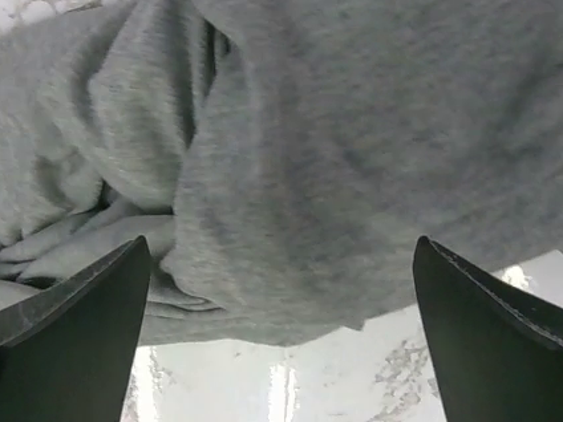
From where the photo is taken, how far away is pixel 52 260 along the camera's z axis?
24.8 centimetres

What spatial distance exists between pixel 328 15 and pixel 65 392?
0.415 feet

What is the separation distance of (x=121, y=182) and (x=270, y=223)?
7.7cm

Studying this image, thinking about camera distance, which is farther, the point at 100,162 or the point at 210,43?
the point at 100,162

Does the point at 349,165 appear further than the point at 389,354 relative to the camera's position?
No

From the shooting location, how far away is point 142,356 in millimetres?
310

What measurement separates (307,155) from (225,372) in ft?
0.565

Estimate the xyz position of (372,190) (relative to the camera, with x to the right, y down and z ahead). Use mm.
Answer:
(29, -7, 168)

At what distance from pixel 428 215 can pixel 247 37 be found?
3.24 inches

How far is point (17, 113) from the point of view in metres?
0.239

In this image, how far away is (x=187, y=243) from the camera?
0.178 meters

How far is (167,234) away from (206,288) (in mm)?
30

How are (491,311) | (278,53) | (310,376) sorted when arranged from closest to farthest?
(491,311) < (278,53) < (310,376)

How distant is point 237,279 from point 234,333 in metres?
0.067

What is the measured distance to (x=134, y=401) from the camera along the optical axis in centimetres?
32.5

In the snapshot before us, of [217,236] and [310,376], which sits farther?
[310,376]

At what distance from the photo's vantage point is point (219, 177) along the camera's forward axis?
0.169 meters

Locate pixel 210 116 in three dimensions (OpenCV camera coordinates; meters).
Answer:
(-0.024, -0.032, 0.173)

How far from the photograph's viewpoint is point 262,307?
6.92 inches

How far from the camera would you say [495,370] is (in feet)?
0.305

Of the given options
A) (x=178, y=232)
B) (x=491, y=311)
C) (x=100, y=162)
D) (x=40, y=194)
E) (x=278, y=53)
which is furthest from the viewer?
(x=40, y=194)

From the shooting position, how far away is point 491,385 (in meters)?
0.095

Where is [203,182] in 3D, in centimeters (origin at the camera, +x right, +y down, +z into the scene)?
(-2.6, -1.0, 17.1)
